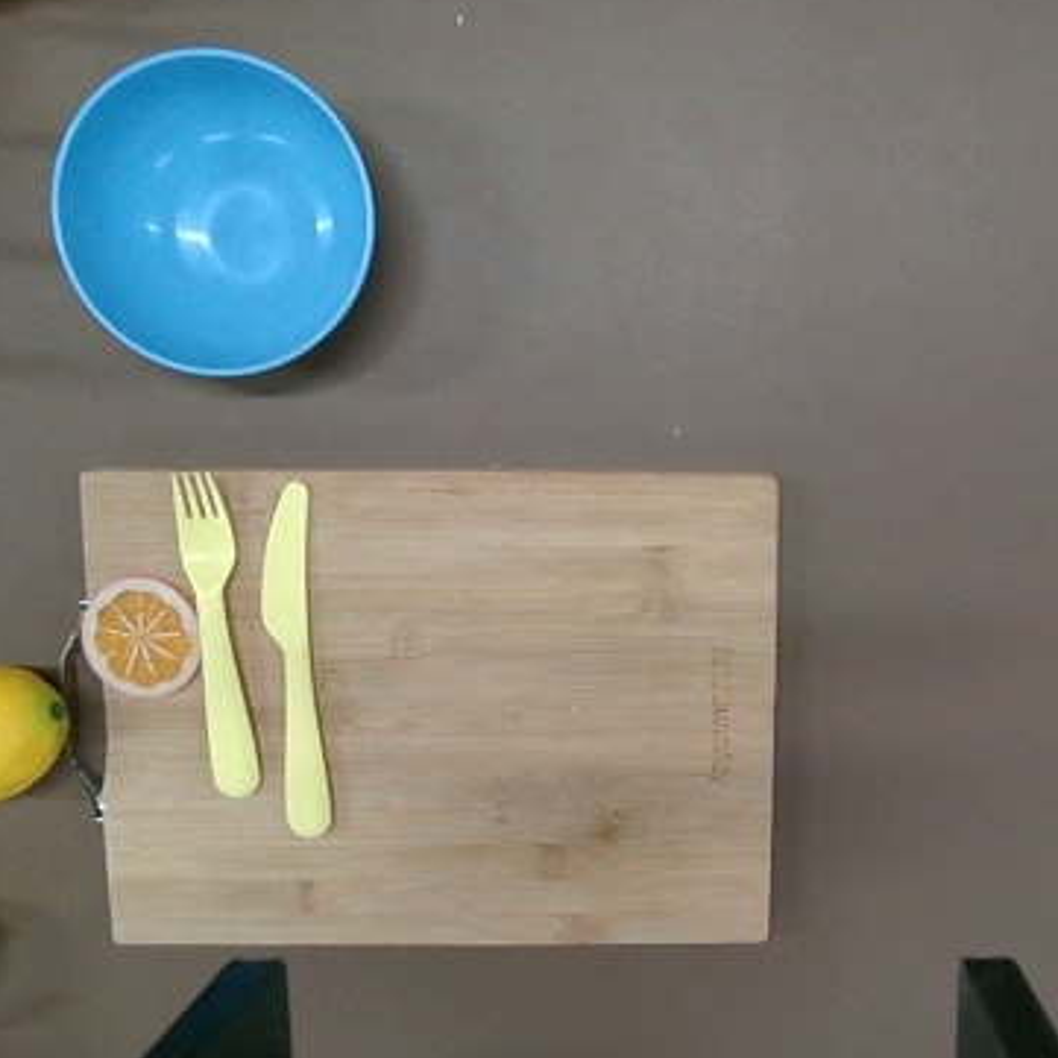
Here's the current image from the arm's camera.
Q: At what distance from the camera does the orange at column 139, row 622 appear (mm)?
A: It's roughly 540 mm from the lens.
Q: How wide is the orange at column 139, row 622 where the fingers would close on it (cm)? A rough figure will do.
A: Somewhere near 5 cm.
